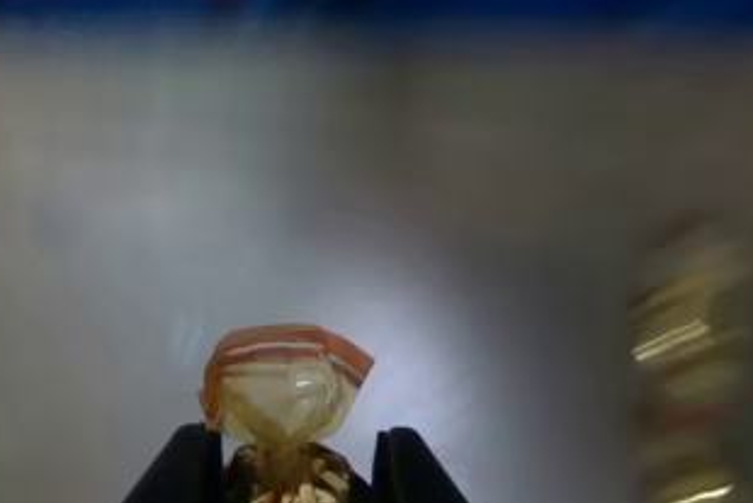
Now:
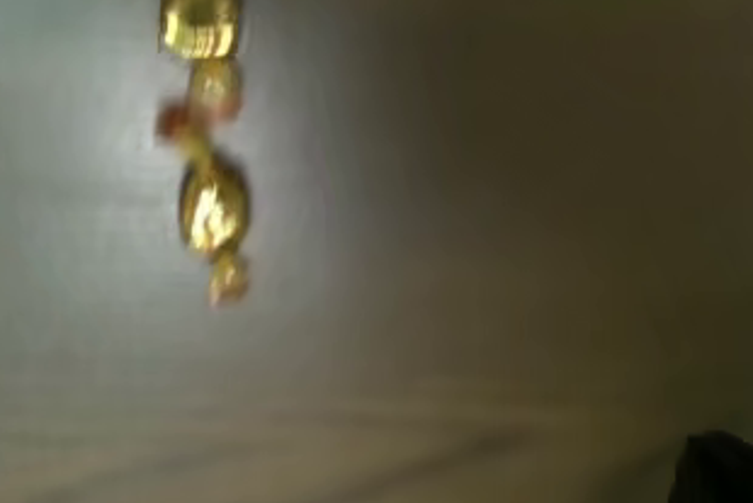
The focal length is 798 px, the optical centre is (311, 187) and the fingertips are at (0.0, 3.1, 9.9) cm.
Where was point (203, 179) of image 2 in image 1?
[676, 471]
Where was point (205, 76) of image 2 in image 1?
[683, 378]
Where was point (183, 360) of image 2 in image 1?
out of view
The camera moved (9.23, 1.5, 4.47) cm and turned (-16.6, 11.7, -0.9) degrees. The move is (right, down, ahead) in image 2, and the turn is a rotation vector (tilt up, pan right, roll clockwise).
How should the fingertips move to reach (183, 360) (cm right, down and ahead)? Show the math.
Same point in image 1: out of view, so can't triangulate
Depth by eye ≈ 25.4 cm
Right of the camera = (x - centre x) * depth / focal length = (183 - 311) * 25.4 / 798 = -4.1 cm
Down from the camera = (y - centre y) * depth / focal length = (360 - 187) * 25.4 / 798 = 5.5 cm
From the fingertips = (right, down, depth) - fingertips = (-4.1, 5.5, 25.4) - (0.0, 3.1, 9.9) = (-4.1, 2.4, 15.5) cm
Would closing now pinch that exact spot? no
